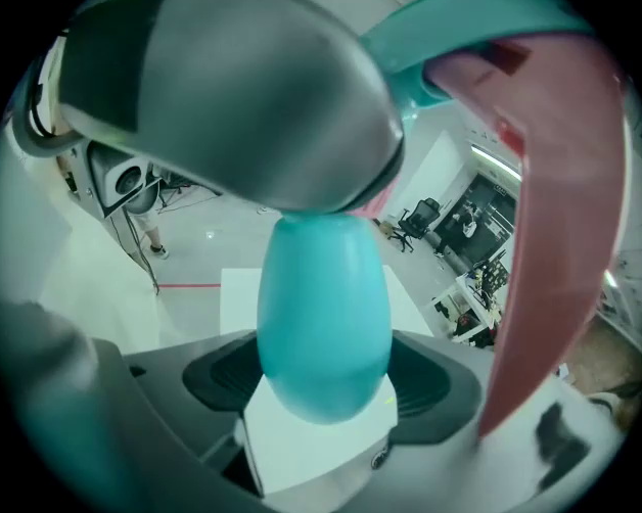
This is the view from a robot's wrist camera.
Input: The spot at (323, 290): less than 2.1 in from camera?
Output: no
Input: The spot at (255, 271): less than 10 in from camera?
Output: no
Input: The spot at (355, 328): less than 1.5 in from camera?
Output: no
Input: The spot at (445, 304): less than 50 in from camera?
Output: no
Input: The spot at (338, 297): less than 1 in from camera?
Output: no
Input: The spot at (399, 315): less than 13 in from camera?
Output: no
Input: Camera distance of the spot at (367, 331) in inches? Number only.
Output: 2.9
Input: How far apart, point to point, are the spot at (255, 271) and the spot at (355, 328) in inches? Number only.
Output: 19.4
